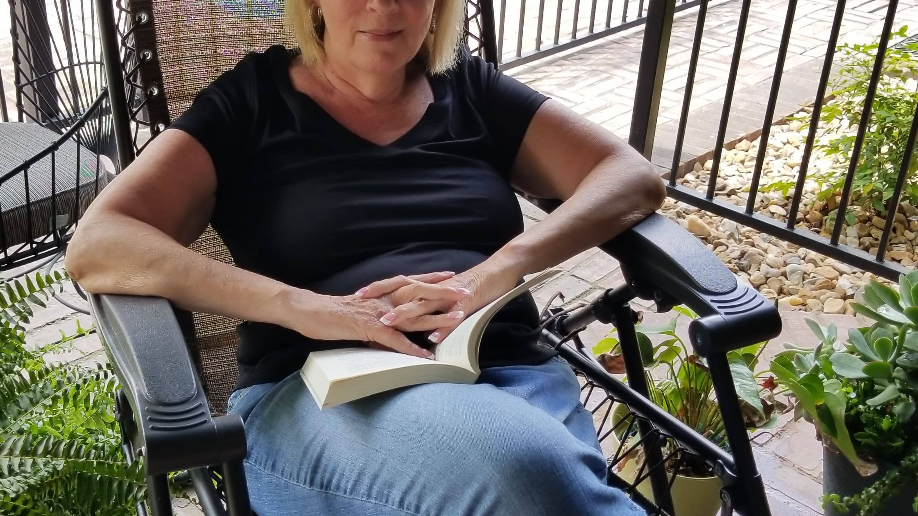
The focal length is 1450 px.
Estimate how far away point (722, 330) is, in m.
1.343
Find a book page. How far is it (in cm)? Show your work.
Position in the image: (476, 326)
Opposite edges: (443, 364), (546, 269)
Span in pixels = sqrt((546 - 443)^2 + (364 - 269)^2) = 140 px
True span ≈ 13.8 cm
Distance = focal length * true span / span in pixels = 1450 * 13.8 / 140 = 142.9 cm
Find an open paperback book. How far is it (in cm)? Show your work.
Position in the image: (398, 366)
Opposite edges: (311, 392), (549, 274)
Span in pixels = sqrt((549 - 311)^2 + (392 - 274)^2) = 266 px
True span ≈ 25.4 cm
Distance = focal length * true span / span in pixels = 1450 * 25.4 / 266 = 138.5 cm
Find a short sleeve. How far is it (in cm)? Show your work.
Position in the image: (225, 116)
Opposite edges: (219, 187), (246, 55)
Span in pixels = sqrt((246 - 219)^2 + (187 - 55)^2) = 135 px
True span ≈ 14.7 cm
Distance = focal length * true span / span in pixels = 1450 * 14.7 / 135 = 157.9 cm
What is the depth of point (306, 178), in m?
1.576
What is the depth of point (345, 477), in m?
1.349
